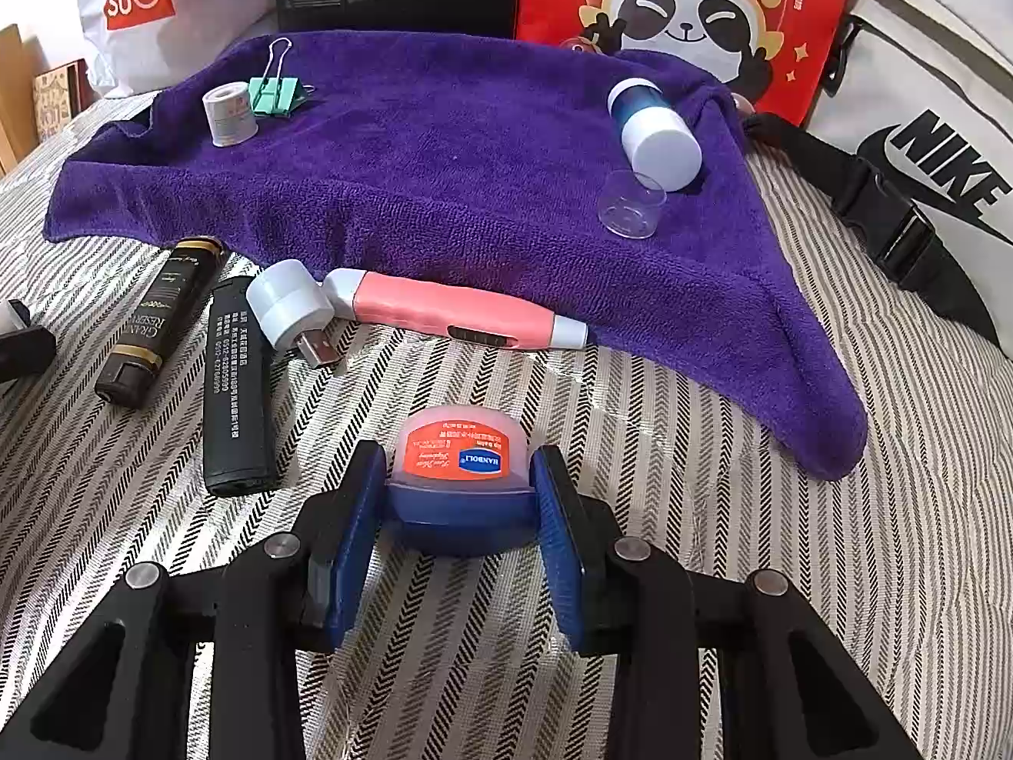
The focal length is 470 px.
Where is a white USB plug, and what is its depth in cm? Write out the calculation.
Location: (291, 308)
Edge pixels: (270, 265), (321, 366)
Size in the image = sqrt((321 - 270)^2 + (366 - 265)^2) = 113 px
Real size ≈ 3.5 cm
Distance from the camera = focal length * real size / size in the image = 470 * 3.5 / 113 = 14.6 cm
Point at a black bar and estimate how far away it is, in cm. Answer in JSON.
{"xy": [238, 378], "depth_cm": 13.0}
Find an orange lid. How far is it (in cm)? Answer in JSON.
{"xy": [458, 478], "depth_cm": 10.5}
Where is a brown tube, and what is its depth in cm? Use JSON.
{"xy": [161, 324], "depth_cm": 14.5}
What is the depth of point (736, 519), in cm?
11.3
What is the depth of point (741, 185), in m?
0.167
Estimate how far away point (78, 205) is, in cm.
18.4
